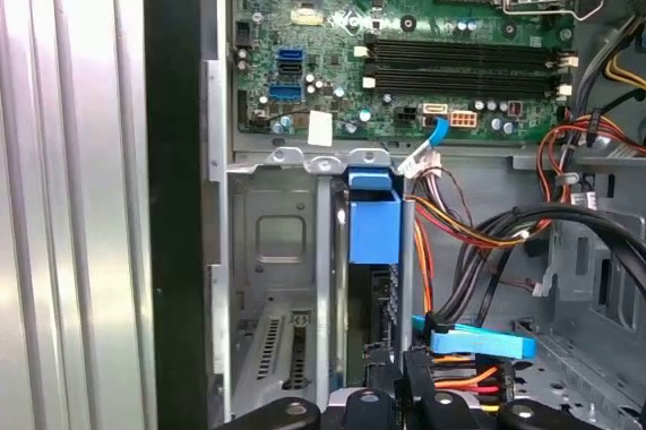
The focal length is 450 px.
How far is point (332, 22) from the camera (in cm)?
31.7
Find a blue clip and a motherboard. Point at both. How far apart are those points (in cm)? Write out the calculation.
Blue clip: pixel (466, 338), depth ≈ 18.6 cm
Motherboard: pixel (376, 26), depth ≈ 31.9 cm
Offset across the image ≈ 18.6 cm
Depth offset = 31.9 - 18.6 = 13.3 cm
Total distance = √(offset across the image² + depth offset²) = √(18.6² + 13.3²) = 22.9 cm
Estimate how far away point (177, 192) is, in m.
0.164
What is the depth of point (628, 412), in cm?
25.2
